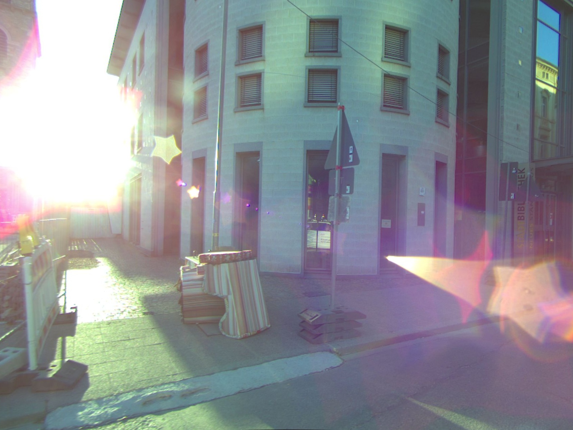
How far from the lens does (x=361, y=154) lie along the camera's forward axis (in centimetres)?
885

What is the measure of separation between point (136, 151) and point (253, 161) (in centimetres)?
840

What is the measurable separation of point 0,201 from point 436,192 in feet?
150

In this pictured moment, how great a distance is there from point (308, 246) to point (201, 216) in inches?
137

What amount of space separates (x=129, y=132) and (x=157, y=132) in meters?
6.46

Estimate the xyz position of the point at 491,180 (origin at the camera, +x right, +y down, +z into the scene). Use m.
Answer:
(6.44, -1.04, 11.04)

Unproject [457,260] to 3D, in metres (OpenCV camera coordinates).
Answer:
(5.96, 1.51, 12.21)

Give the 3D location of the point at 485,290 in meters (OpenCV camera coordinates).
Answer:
(4.26, 1.56, 7.51)

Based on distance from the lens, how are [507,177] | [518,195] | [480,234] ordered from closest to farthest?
[507,177]
[518,195]
[480,234]

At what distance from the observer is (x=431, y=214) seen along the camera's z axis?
9.87 meters

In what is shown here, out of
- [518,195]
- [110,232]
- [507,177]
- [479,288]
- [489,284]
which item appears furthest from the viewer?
[110,232]

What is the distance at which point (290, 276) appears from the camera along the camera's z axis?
8694mm

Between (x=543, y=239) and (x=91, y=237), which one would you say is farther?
(x=91, y=237)

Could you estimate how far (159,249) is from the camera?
13.9m

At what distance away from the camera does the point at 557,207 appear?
13579 mm

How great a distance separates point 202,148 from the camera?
10158mm

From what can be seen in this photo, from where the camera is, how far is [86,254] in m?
13.4

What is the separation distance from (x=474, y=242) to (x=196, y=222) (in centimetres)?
1008

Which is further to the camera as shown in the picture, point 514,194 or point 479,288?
point 514,194

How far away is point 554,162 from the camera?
478 inches

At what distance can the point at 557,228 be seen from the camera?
13.6 m

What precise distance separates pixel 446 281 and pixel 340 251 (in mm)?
2565

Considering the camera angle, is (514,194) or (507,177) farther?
(514,194)
